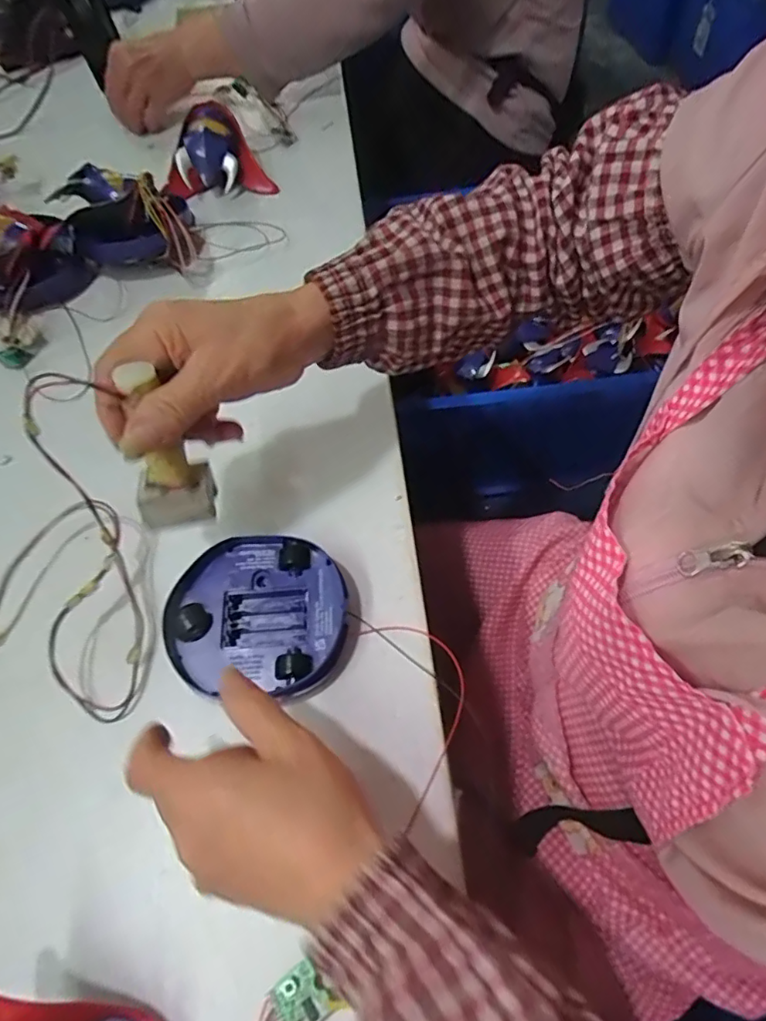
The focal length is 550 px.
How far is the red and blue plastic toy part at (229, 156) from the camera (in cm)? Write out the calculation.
Opposite edges: (165, 189), (279, 189)
True size: about 12.4 cm
Apparent size = 279 - 165 = 114 px
Distance = focal length * true size / apparent size = 550 * 12.4 / 114 = 59.8 cm
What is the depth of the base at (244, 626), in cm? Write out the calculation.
Opposite edges: (162, 618), (348, 618)
True size: about 12.0 cm
Apparent size = 348 - 162 = 186 px
Distance = focal length * true size / apparent size = 550 * 12.0 / 186 = 35.5 cm
